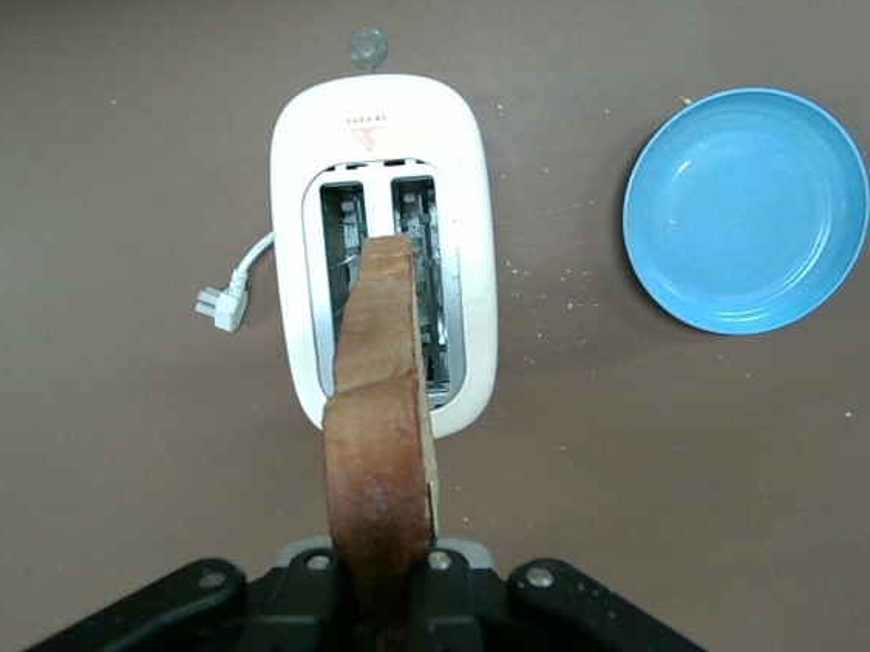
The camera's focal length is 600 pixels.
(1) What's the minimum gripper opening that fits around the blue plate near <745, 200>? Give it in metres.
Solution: about 0.195 m
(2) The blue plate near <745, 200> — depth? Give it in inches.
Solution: about 19.5 in
